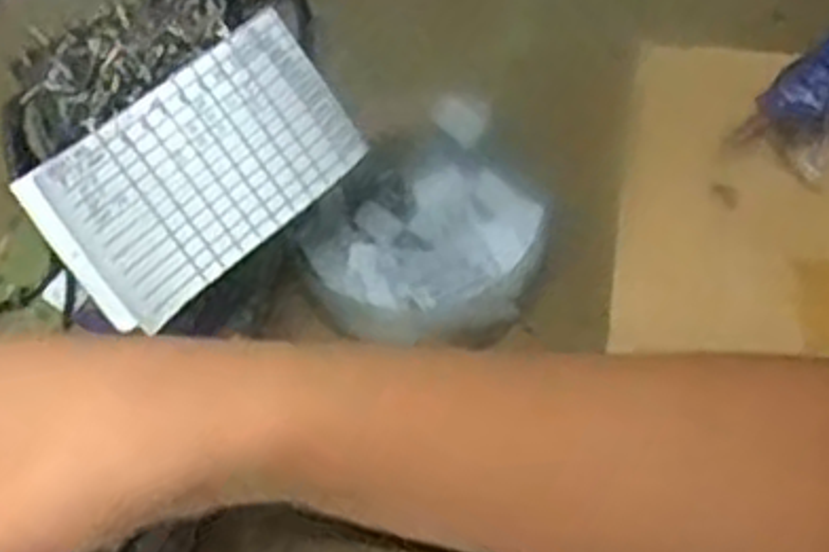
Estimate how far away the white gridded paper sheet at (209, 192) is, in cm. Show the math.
Edges: (66, 271), (330, 87)
Physical size ≈ 10.4 cm
Size in pixels = sqrt((330 - 66)^2 + (271 - 87)^2) = 322 px
Focal length ≈ 1250 px
Depth = focal length * physical size / size in pixels = 1250 * 10.4 / 322 = 40.4 cm
